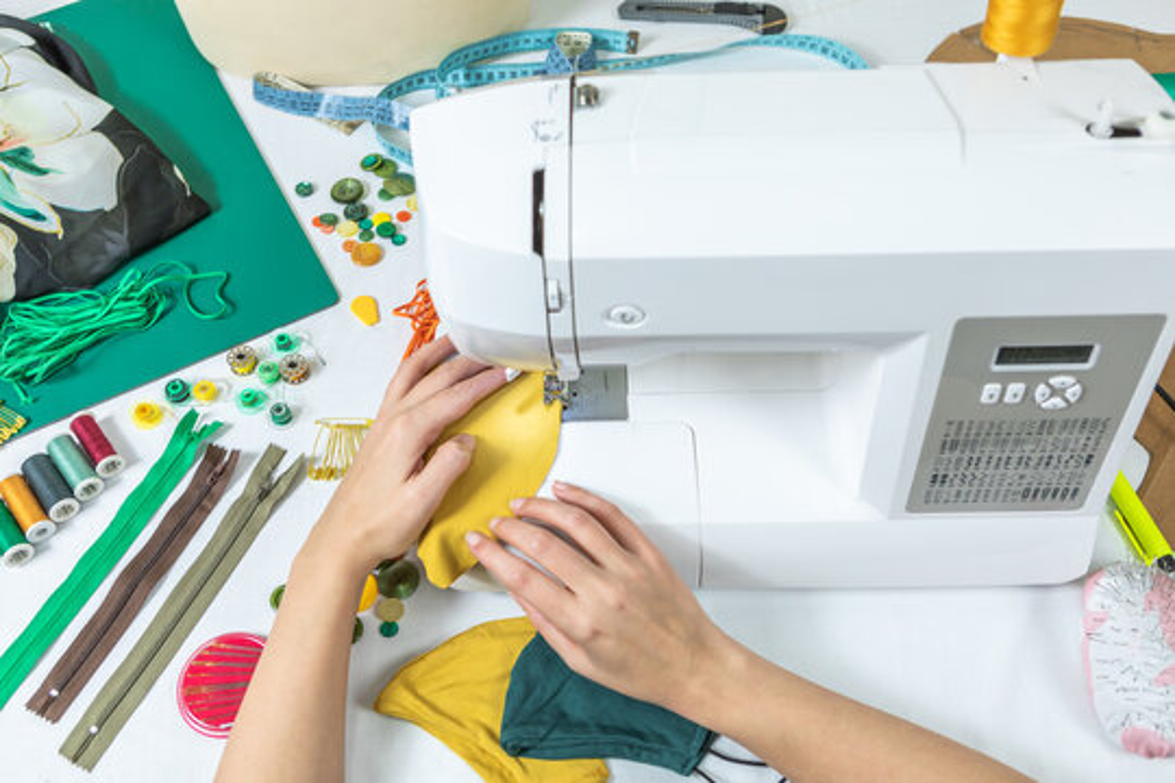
**Question:** What width must the gripper clear to close on the green zipper at pixel <181, 612>?
**Answer:** 0.022 m.

**Question:** What would you say the width of the brown zipper at pixel <135, 586> is?
**Answer:** 0.023 m.

**Question:** Depth of the blue measuring tape from the viewer?
(A) 2.493 m (B) 1.180 m
**Answer:** (B)

**Question:** Compute the depth of the mustard yellow fabric piece at pixel <492, 473> in camera coordinates.
(A) 0.250 m (B) 0.866 m (C) 0.466 m
**Answer:** (B)

**Question:** What does the brown zipper at pixel <135, 586> measure lengthwise?
(A) 0.346 m (B) 0.198 m (C) 0.113 m
**Answer:** (B)

**Question:** Now find how far the green zipper at pixel <181, 612> is from the blue measuring tape at pixel <488, 72>.
(A) 0.499 m (B) 2.159 m (C) 1.325 m (D) 0.813 m
**Answer:** (A)

